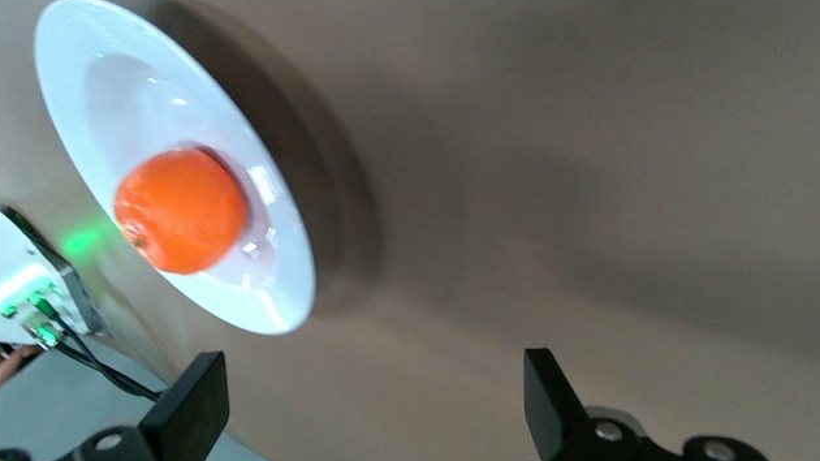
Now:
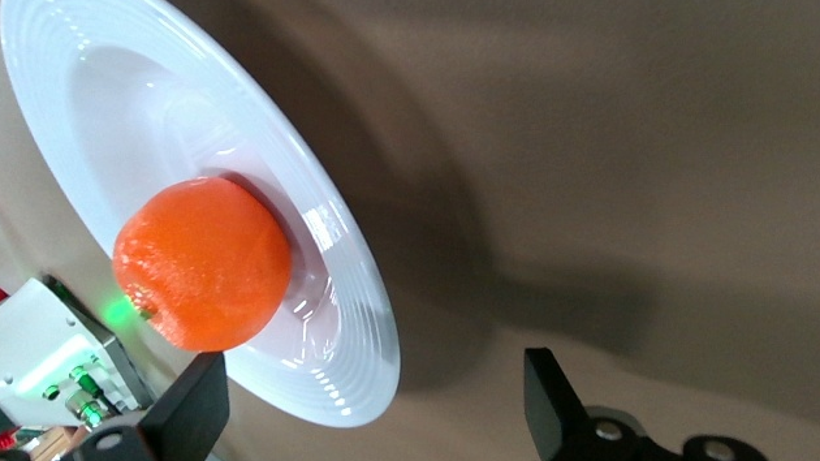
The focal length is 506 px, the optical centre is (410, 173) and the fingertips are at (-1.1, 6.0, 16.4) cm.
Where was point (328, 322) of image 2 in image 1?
[268, 260]
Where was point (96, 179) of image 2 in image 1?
[95, 140]
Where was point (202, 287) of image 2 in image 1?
[182, 227]
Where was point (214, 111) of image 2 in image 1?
[192, 101]
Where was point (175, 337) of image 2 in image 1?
[157, 261]
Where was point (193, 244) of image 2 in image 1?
[177, 197]
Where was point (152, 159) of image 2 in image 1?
[142, 130]
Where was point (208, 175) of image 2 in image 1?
[186, 146]
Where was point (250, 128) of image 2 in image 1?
[218, 118]
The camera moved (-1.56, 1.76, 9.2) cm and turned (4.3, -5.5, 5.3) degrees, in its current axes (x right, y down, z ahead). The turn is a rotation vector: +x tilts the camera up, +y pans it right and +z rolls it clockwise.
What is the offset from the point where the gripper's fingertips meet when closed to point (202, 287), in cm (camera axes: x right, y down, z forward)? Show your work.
In image 1: (182, 227)
Lens distortion: small
Corrected for the turn = (182, 227) rotated by (-4.3, 5.5, -5.3) degrees = (243, 281)
Disparity in x = 243 - 202 = 41 px
Pixels from centre = 243 - 410 = -167 px
Depth = (focal length * move right - pixels from centre * move ahead) / disparity = (506 * (-1.56) - (-167) * 9.2) / 41 = (-789.36 - (-1536.4)) / 41 = 747.04 / 41 = 18.2 cm
Right of the camera = (x - centre x) * depth / focal length = (202 - 410) * 18.2 / 506 = -7.5 cm
Down from the camera = (y - centre y) * depth / focal length = (287 - 173) * 18.2 / 506 = 4.1 cm
Offset = (right, down, depth) - fingertips = (-7.5, 4.1, 18.2) - (-1.1, 6.0, 16.4) = (-6.4, -1.9, 1.8) cm
Between the fingers? no
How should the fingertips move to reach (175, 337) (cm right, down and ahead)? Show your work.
In image 1: (157, 261)
Lens distortion: small
Corrected for the turn = (157, 261) rotated by (-4.3, 5.5, -5.3) degrees = (222, 317)
Disparity in x = 222 - 175 = 47 px
Pixels from centre = 222 - 410 = -188 px
Depth = (focal length * move right - pixels from centre * move ahead) / disparity = (506 * (-1.56) - (-188) * 9.2) / 47 = (-789.36 - (-1729.6)) / 47 = 940.24 / 47 = 20.0 cm
Right of the camera ~ -9.4 cm
Down from the camera ~ 6.6 cm
Offset = (right, down, depth) - fingertips = (-9.4, 6.6, 20.0) - (-1.1, 6.0, 16.4) = (-8.3, 0.6, 3.6) cm
Between the fingers? no
